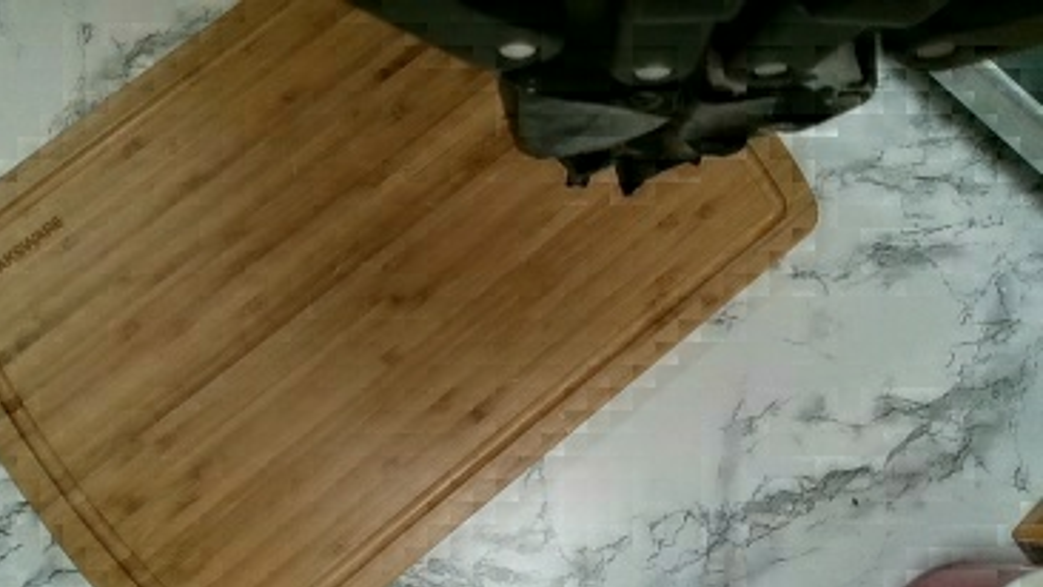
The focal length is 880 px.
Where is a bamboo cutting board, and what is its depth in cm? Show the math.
Position in the image: (320, 343)
Edges: (176, 52), (523, 468)
Apparent size = √((523 - 176)² + (468 - 52)²) = 542 px
Physical size ≈ 29.1 cm
Distance = focal length × physical size / apparent size = 880 × 29.1 / 542 = 47.2 cm
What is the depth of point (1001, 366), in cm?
46.6
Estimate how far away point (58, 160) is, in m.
0.472
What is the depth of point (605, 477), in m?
0.452
